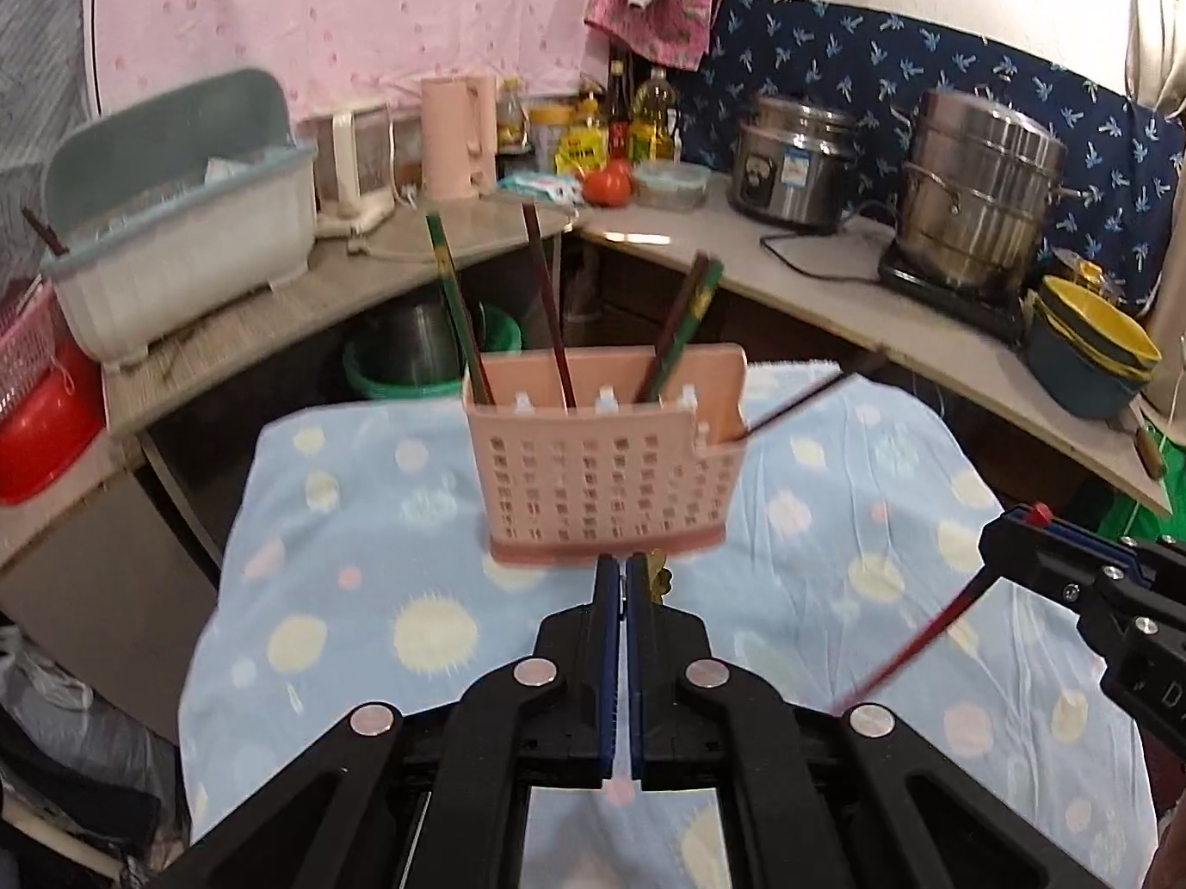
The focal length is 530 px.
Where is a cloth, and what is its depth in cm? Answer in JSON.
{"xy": [361, 584], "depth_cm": 35.7}
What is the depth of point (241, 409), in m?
0.793
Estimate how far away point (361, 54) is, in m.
0.697
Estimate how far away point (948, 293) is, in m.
0.737
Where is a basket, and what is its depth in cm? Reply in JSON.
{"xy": [585, 483], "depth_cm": 34.3}
